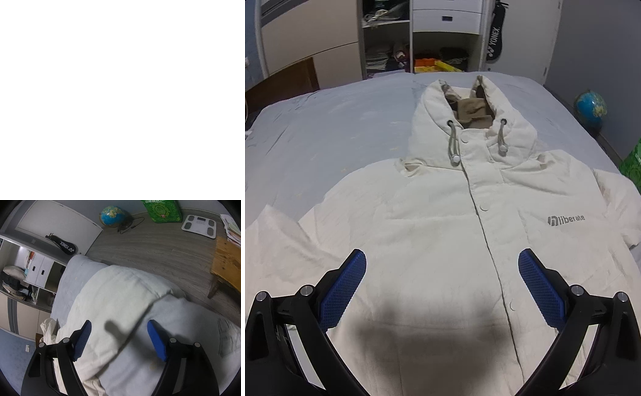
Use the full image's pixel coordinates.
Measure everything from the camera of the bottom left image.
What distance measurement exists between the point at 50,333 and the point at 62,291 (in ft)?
1.090

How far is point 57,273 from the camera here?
154.9 cm

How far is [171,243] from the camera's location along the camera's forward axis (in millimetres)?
503

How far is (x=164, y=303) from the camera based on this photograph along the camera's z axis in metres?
0.108

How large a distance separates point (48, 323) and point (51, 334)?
0.124m

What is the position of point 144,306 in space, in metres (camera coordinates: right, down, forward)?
(0.031, 0.012, 0.117)

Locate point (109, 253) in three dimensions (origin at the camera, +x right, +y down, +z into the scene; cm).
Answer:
(-12.5, -55.0, 103.9)

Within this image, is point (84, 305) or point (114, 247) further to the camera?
point (114, 247)

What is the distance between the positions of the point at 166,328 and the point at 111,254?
1069mm

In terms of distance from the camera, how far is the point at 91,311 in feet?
0.549

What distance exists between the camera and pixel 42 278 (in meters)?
1.056

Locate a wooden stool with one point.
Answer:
(226, 263)

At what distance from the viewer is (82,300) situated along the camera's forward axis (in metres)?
0.201

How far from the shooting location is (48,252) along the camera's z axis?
0.975m

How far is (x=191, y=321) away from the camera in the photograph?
3.13 inches

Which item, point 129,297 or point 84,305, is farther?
point 84,305

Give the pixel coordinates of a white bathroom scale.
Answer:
[199, 226]

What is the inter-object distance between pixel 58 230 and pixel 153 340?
213.3cm

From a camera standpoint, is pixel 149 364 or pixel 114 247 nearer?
pixel 149 364
